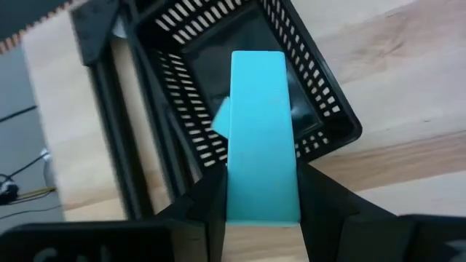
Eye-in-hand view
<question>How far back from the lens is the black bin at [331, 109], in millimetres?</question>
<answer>About 171 mm.</answer>
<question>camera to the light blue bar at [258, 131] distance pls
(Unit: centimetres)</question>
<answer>About 10.5 cm.</answer>
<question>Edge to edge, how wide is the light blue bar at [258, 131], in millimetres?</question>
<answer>About 28 mm.</answer>
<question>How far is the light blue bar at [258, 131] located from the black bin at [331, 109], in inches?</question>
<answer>About 3.6 in.</answer>
